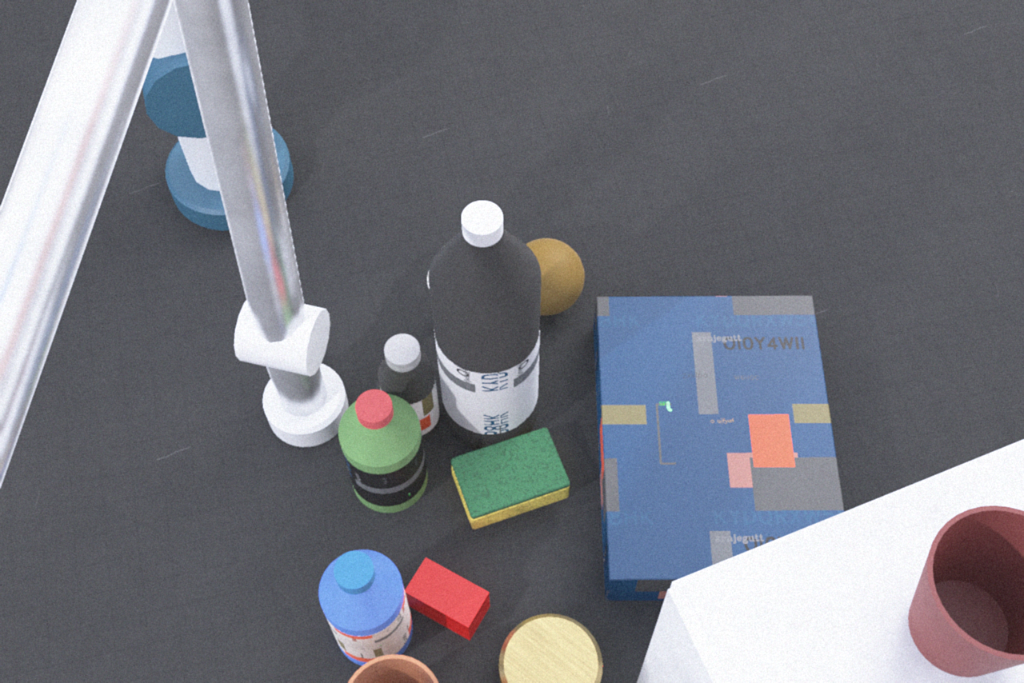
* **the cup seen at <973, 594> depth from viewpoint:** 74.9 centimeters.
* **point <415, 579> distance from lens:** 102.8 centimeters.
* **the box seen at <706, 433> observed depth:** 107.4 centimeters.
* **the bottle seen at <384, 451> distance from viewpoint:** 100.6 centimeters.
